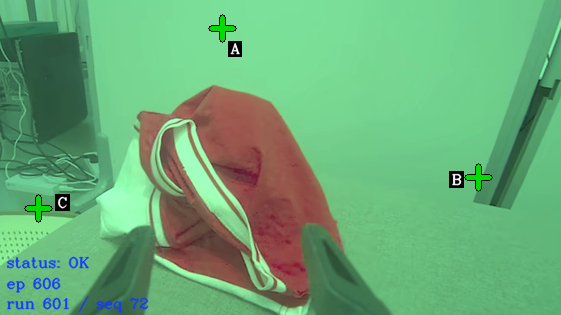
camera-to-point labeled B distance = 76 cm
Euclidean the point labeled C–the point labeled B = 127 cm
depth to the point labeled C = 116 cm
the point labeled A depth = 81 cm
